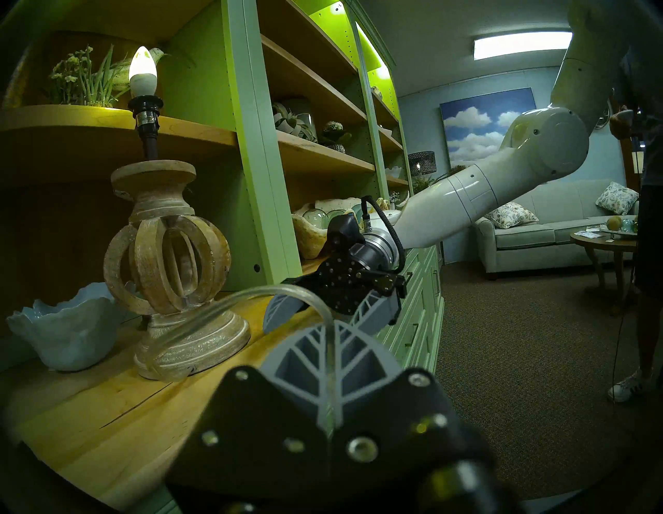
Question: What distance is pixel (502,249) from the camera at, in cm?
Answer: Approximately 236.2 centimetres

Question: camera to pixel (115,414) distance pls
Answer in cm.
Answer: Approximately 17.3 centimetres

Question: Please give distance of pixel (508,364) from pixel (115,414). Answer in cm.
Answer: Approximately 158.0 centimetres

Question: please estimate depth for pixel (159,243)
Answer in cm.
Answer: Approximately 23.6 centimetres

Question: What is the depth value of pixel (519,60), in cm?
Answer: Approximately 228.8 centimetres

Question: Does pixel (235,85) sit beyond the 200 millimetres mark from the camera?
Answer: Yes

